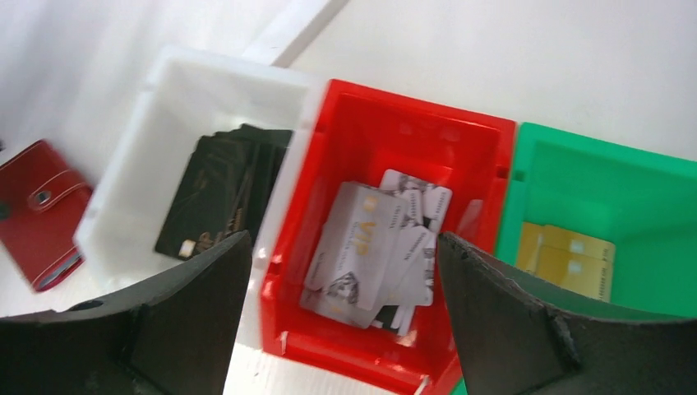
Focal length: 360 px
Say how far the tool tip is from the green bin @ 575,156. Measure in millimeters. Use a full sentence.
Answer:
Measured from the fingertips, the green bin @ 575,156 is 164 mm away.
How far is the white bin @ 131,156 laterally from where the fingertips are? Measure in millimeters. Use a full sentence.
Answer:
The lateral shift required before the jaws line up with the white bin @ 131,156 is 138 mm left.
Should the jaws be shifted right to match up with the red bin @ 460,140?
Answer:
Yes
What's the approach-axis offset to the white bin @ 131,156 from the fingertips? Measure in millimeters. Use a full sentence.
Answer:
The fingertips would draw level with the white bin @ 131,156 after a forward move of 84 mm.
How far forward along the approach axis does the red bin @ 460,140 sit relative to the gripper's fingertips? Measure in millimeters. Use a full sentence.
Answer:
The forward offset of the red bin @ 460,140 from the gripper's fingertips along the gripper's pointing direction is 99 mm.
